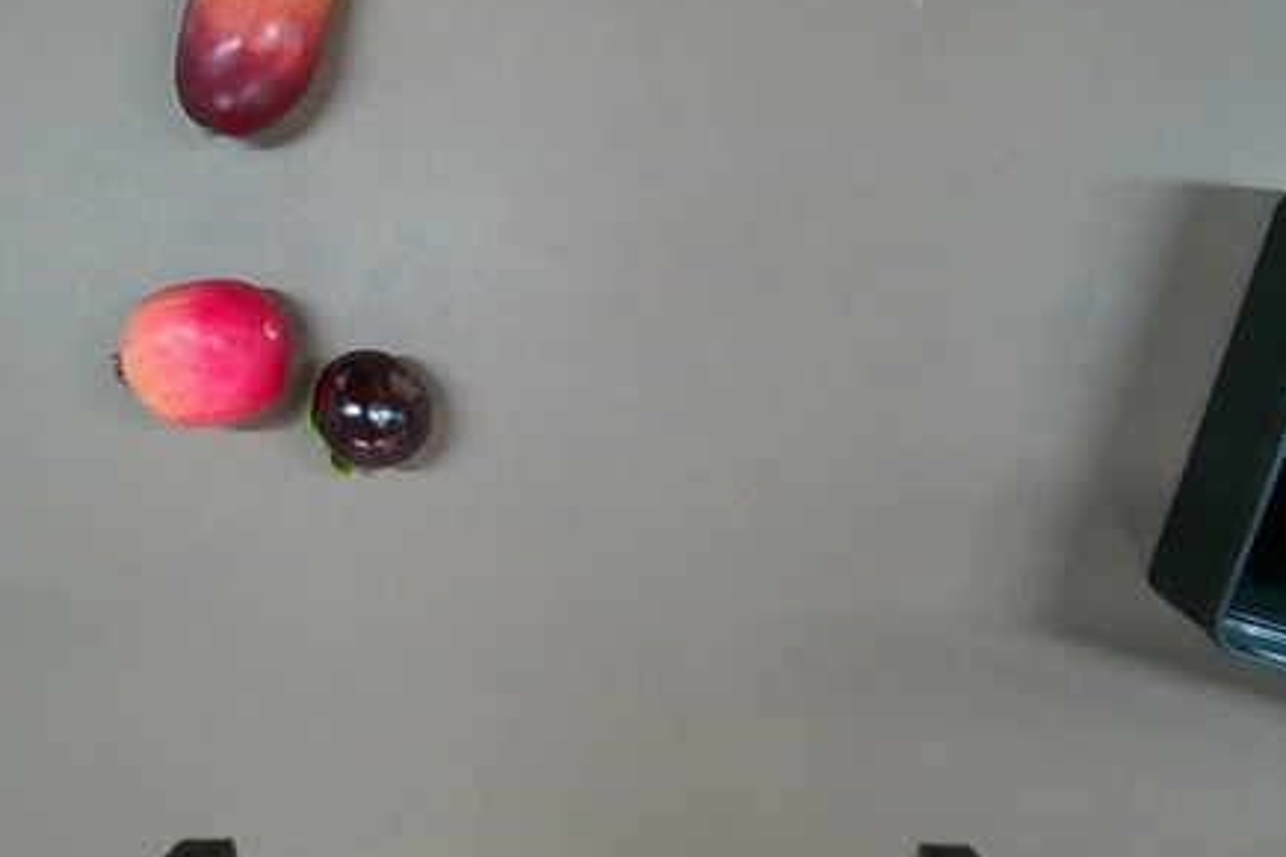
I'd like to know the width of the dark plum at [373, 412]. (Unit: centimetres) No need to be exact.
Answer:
Maybe 6 centimetres.
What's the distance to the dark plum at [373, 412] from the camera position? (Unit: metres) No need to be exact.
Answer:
It's 0.57 metres away.
